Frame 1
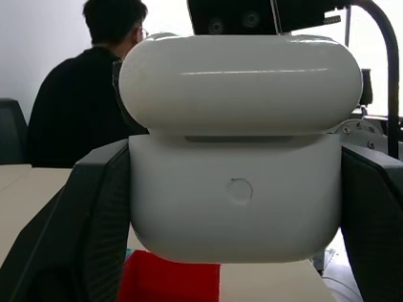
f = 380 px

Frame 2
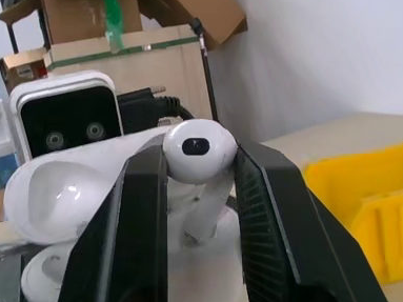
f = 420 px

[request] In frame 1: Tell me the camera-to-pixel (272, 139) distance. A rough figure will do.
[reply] 87 mm
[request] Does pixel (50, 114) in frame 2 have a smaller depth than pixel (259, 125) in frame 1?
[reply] no
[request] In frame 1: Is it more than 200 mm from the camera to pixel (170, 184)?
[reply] no
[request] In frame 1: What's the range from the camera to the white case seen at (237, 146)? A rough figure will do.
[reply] 88 mm
